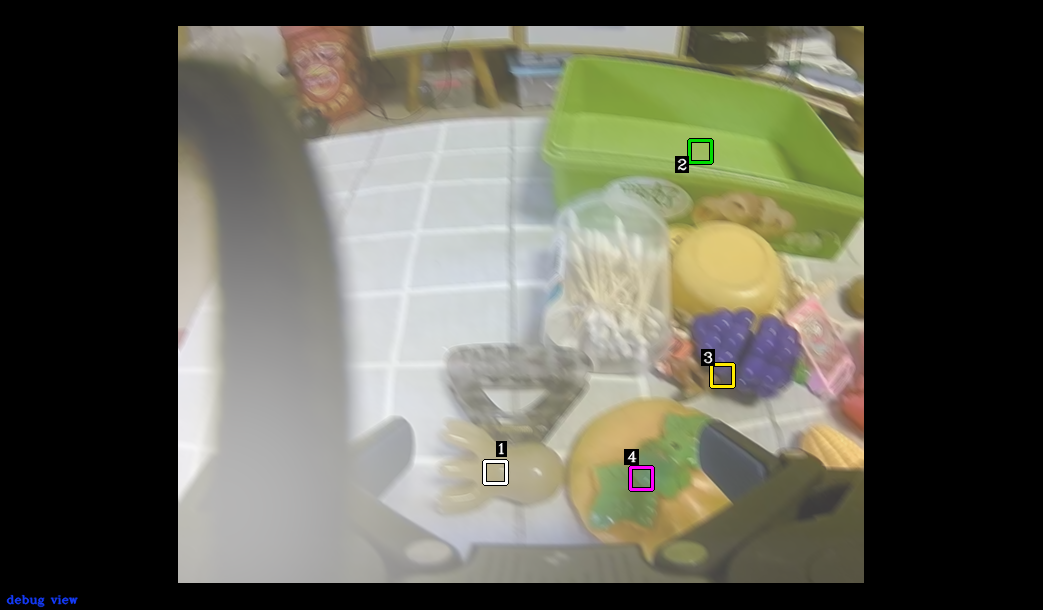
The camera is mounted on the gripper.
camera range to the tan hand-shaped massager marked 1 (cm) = 18.0
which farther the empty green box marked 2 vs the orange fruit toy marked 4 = empty green box
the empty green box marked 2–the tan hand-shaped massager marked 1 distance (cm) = 35.5
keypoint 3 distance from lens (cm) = 21.3
